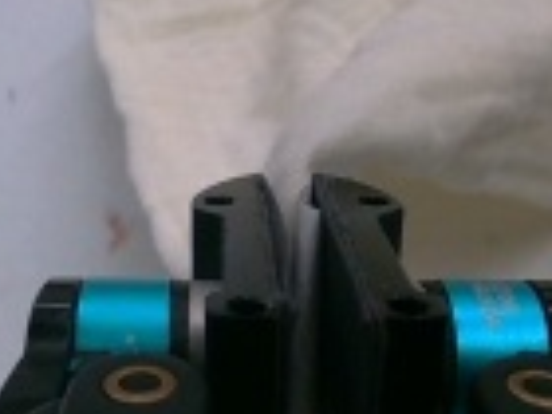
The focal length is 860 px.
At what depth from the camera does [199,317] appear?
86 millimetres

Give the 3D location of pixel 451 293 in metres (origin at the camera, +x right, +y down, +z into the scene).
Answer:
(0.017, 0.009, 0.086)

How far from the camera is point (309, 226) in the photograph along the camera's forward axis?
0.342ft

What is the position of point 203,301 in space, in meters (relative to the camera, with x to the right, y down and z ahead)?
(-0.008, 0.010, 0.087)

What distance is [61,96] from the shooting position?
0.226 metres

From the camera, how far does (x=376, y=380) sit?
0.079 metres

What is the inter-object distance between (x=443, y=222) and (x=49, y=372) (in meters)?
0.142

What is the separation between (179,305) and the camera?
0.087 meters

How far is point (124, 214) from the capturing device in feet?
0.671

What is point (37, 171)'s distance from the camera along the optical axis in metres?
0.211

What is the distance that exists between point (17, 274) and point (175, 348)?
0.120 m

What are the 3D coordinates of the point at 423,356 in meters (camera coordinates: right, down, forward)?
(0.013, 0.014, 0.079)

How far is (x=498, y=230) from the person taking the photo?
0.206 m

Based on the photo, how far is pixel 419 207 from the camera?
0.209 m
